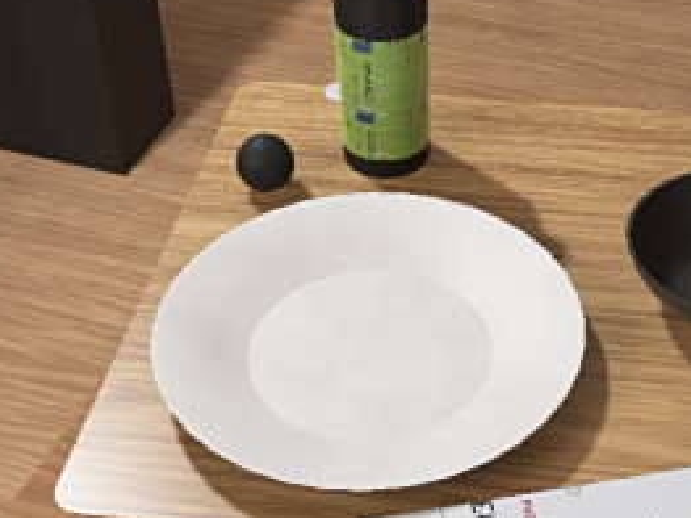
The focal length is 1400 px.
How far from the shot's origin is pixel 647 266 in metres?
0.860

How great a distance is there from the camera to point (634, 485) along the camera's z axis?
73.8 cm

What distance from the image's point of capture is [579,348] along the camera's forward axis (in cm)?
80.2

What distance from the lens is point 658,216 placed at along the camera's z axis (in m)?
0.885

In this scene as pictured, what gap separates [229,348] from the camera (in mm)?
844

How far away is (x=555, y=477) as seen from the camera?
0.761 m
